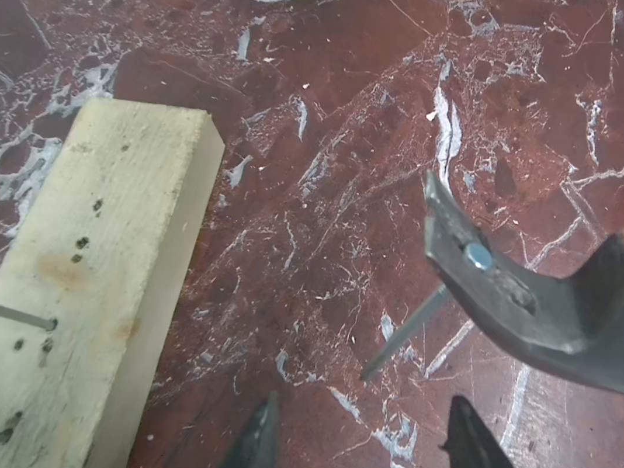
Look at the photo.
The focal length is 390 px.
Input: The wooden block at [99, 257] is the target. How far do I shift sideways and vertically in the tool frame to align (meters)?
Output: 0.140 meters left, then 0.037 meters down
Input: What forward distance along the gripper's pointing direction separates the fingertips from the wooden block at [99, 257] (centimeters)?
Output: 11.0 centimeters
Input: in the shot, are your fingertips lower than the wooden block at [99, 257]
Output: yes
